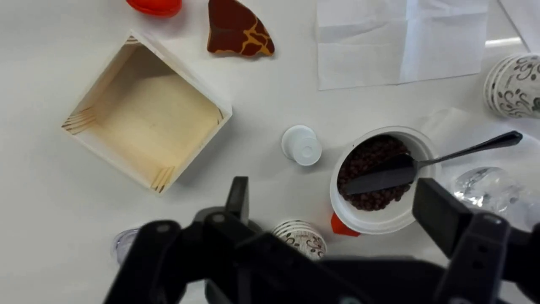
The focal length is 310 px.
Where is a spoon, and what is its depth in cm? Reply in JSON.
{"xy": [384, 181], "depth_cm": 44.5}
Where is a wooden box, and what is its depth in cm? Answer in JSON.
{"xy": [147, 114], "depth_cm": 39.3}
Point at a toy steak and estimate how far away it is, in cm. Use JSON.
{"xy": [240, 29], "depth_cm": 36.8}
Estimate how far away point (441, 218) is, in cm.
13.3
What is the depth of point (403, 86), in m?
0.429
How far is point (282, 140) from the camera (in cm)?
42.9
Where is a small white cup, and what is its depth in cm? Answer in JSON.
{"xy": [301, 146], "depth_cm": 38.8}
